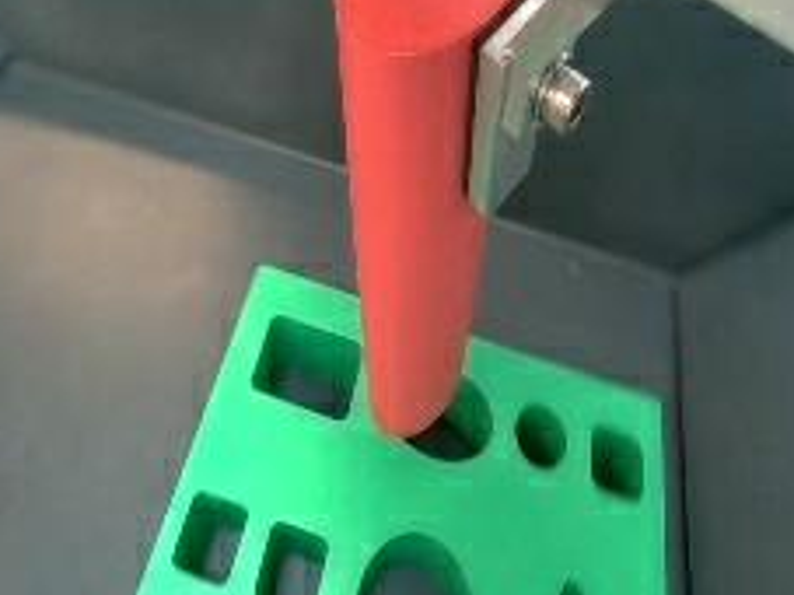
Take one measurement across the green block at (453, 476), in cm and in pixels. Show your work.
Actual span ≈ 24.0 cm
Edges: (183, 476), (662, 476)
Span in the image = 662 − 183 = 479 px
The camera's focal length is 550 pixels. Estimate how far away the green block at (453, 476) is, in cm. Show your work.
Depth = focal length × actual span / span in the image = 550 × 24.0 / 479 = 27.6 cm
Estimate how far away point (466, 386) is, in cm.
30.0
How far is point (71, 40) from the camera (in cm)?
41.8
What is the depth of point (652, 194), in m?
0.371
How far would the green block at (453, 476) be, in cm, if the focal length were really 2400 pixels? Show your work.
Depth = focal length × actual span / span in the image = 2400 × 24.0 / 479 = 120.3 cm
